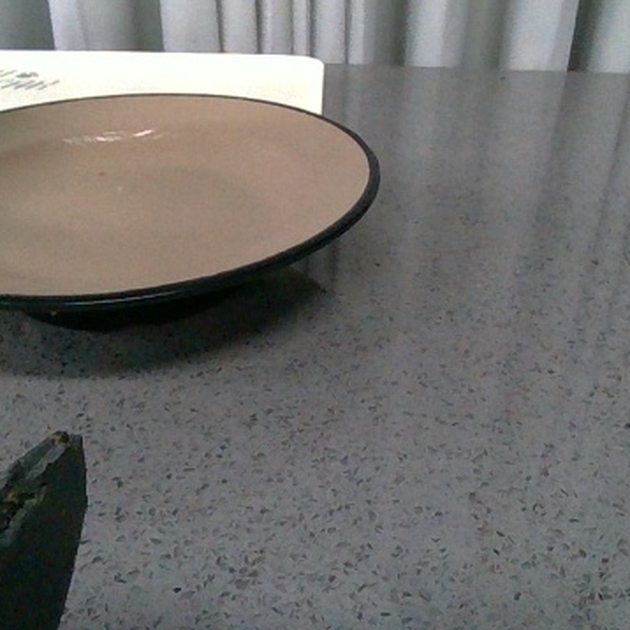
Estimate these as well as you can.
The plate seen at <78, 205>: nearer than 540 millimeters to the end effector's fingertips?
yes

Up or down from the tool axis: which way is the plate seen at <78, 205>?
down

